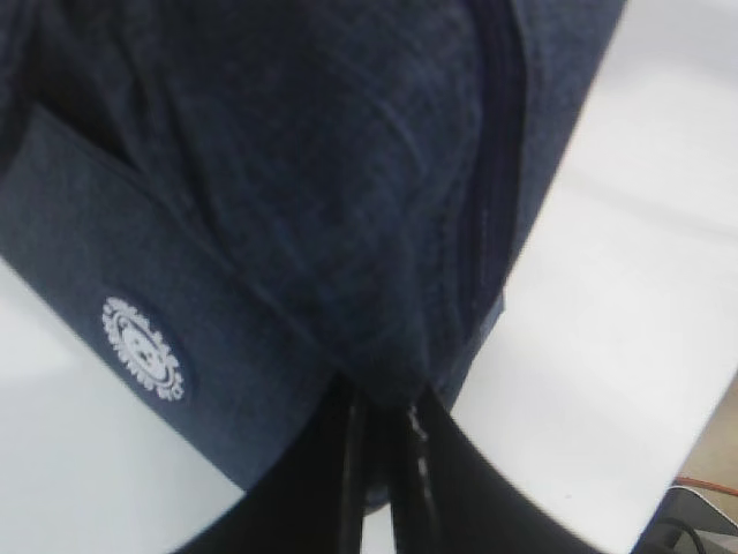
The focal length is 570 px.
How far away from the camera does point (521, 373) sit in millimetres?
243

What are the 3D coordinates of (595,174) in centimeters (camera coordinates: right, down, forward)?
(11.1, -4.1, 28.0)

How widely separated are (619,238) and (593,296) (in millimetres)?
33

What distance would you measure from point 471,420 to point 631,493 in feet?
0.221

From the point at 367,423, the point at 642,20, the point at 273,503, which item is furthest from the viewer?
the point at 642,20

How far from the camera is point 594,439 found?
0.234 meters

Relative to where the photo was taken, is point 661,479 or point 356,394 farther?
point 661,479

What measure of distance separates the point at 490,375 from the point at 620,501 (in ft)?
0.222

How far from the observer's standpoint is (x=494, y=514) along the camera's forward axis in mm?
68

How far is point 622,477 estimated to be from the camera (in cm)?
22.8

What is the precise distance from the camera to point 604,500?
8.87 inches

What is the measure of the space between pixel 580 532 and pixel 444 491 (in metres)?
0.180

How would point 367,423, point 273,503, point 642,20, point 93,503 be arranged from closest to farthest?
point 273,503 → point 367,423 → point 93,503 → point 642,20

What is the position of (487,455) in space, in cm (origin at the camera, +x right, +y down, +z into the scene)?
(4.8, 7.9, 23.0)

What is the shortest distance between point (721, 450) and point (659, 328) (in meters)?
0.844

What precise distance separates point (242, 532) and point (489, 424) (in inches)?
7.34

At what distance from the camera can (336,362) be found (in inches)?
4.40

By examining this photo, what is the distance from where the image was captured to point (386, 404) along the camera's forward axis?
104 millimetres

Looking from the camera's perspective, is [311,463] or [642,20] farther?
[642,20]

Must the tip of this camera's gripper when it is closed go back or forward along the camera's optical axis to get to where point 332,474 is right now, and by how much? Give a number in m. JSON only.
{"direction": "back", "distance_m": 0.043}

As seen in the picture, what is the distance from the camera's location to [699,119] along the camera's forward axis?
0.293 metres

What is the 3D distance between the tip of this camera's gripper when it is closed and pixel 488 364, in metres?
0.133

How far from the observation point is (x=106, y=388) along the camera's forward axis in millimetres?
239

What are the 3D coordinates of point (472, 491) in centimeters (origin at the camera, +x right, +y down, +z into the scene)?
(1.3, 3.0, 7.4)

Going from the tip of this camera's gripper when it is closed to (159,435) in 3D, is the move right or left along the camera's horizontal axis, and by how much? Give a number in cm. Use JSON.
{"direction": "left", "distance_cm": 8.7}

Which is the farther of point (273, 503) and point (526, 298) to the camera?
point (526, 298)

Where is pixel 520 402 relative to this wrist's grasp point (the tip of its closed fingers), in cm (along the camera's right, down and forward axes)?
(6.1, 2.9, 11.8)
